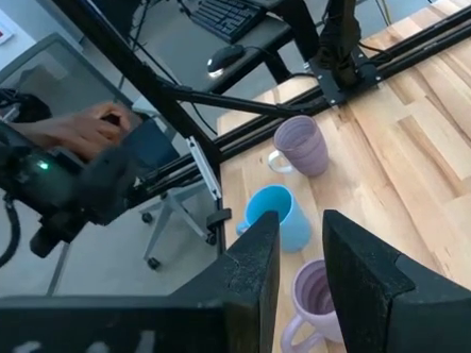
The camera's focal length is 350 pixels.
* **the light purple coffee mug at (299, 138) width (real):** 10.1 cm
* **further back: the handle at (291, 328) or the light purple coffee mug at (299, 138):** the light purple coffee mug
